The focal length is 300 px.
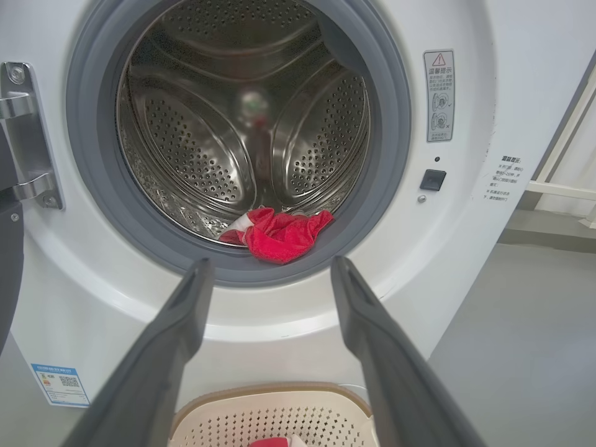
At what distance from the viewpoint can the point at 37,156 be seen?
27.7 cm

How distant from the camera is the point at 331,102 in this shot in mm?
631

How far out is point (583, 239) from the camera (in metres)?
1.389

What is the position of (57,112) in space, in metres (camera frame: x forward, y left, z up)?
(0.269, 0.229, 0.106)

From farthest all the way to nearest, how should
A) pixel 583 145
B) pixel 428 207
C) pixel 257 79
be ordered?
1. pixel 583 145
2. pixel 257 79
3. pixel 428 207

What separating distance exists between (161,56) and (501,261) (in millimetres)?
1331

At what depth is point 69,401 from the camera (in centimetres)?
44.5

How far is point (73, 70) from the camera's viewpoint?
253mm

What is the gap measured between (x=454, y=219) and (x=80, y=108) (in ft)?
1.306

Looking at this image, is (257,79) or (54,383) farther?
(257,79)

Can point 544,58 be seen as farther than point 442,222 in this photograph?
No

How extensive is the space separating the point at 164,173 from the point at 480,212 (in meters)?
0.605

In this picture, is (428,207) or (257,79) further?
(257,79)

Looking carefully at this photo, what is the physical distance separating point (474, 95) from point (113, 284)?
448mm

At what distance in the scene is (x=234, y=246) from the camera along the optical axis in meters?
0.432

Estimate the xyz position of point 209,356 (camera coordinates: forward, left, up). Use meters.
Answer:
(0.412, 0.126, -0.189)

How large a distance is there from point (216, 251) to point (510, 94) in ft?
1.197

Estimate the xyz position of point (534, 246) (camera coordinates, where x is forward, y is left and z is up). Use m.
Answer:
(1.394, -1.033, -0.102)

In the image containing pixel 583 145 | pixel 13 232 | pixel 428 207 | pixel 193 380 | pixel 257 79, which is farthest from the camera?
pixel 583 145

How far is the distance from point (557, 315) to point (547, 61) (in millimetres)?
1005

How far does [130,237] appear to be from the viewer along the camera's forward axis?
1.098 feet

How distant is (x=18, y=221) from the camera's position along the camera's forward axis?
0.260 meters

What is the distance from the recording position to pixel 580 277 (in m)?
1.201
